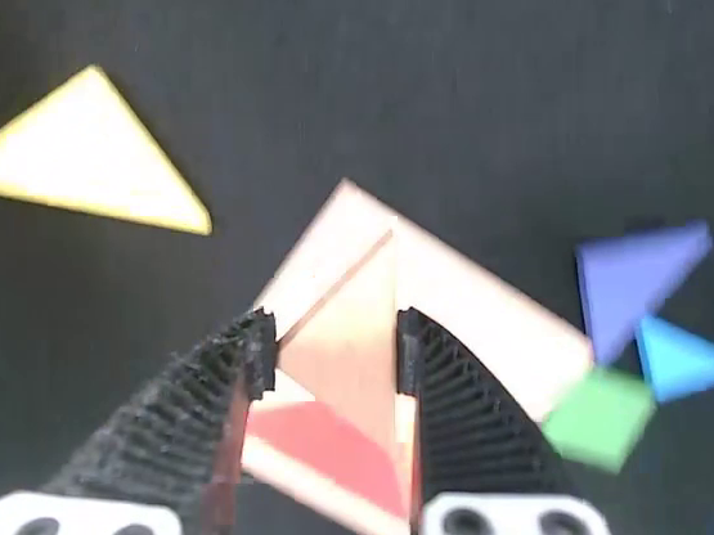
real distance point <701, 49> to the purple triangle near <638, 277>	87 mm
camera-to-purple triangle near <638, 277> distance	238 mm
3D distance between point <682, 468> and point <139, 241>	250 mm
